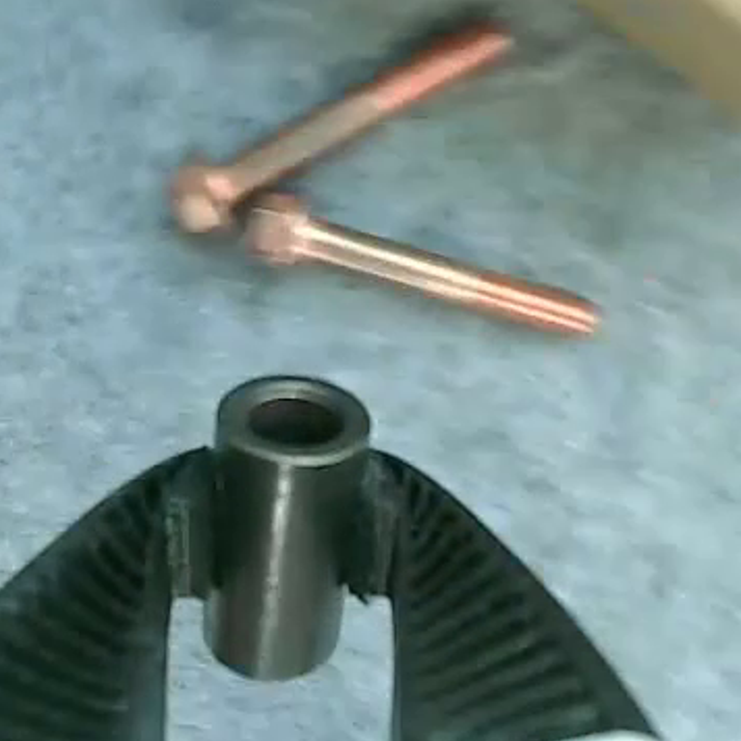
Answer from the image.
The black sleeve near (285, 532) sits 11.2 centimeters from the camera.
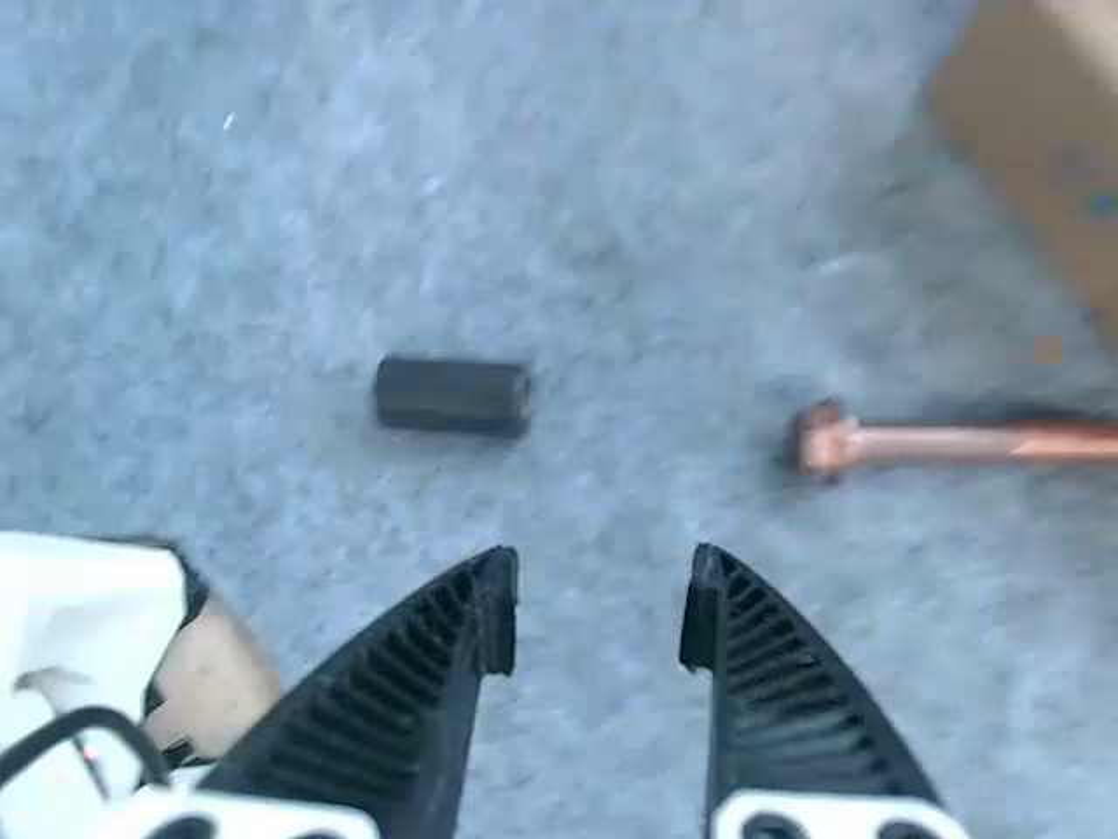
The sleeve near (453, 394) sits 17.5 centimeters from the camera.
